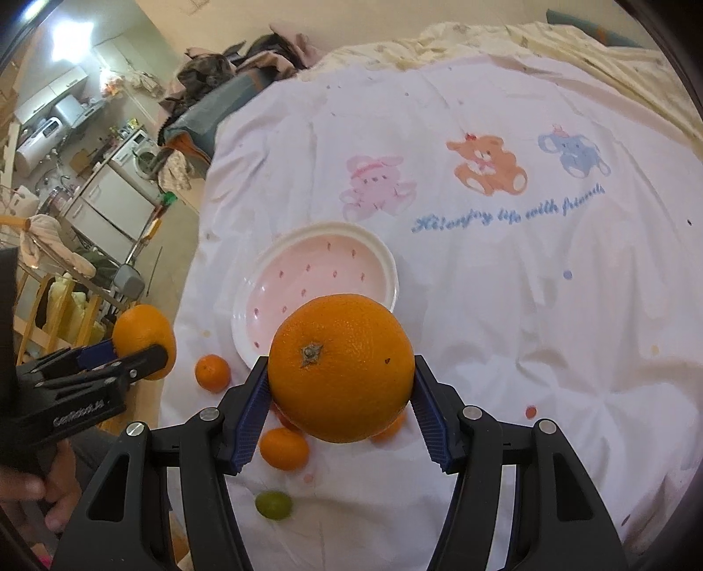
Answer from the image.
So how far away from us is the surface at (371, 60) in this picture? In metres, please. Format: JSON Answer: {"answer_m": 0.636}
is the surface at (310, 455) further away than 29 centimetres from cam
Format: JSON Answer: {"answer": false}
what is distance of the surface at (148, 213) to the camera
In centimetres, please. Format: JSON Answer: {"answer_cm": 213.9}
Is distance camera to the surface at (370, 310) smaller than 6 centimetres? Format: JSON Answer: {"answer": false}
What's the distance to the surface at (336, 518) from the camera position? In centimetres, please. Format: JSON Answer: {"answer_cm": 16.7}
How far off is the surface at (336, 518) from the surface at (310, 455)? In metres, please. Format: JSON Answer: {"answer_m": 0.066}
